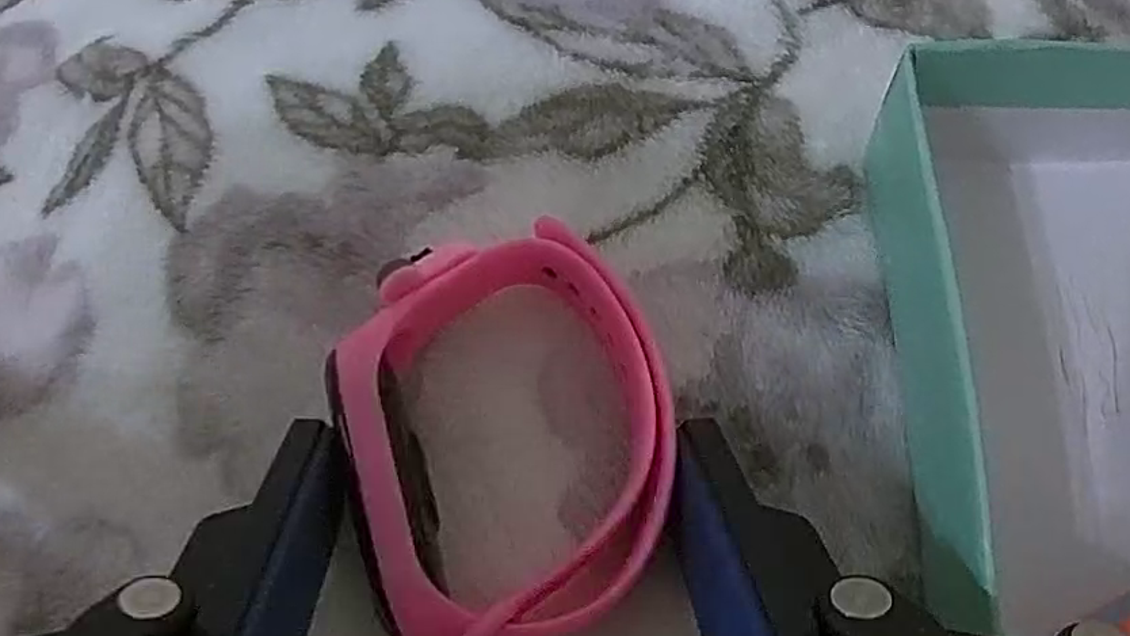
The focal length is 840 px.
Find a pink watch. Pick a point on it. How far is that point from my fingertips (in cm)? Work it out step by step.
Where the fingertips would meet: at (502, 450), depth ≈ 12.9 cm
Pink watch: at (430, 290), depth ≈ 12.9 cm
Ahead = object depth - fingertip depth = 12.9 - 12.9 = 0.0 cm
Right of the fingertips ≈ -1.1 cm
Down from the fingertips ≈ -2.6 cm
Distance = sqrt(ahead^2 + right^2 + down^2) = sqrt(0.0^2 + (-1.1)^2 + (-2.6)^2) = 2.8 cm
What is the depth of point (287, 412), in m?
0.133
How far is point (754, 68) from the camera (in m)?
0.156
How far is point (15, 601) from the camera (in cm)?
12.0
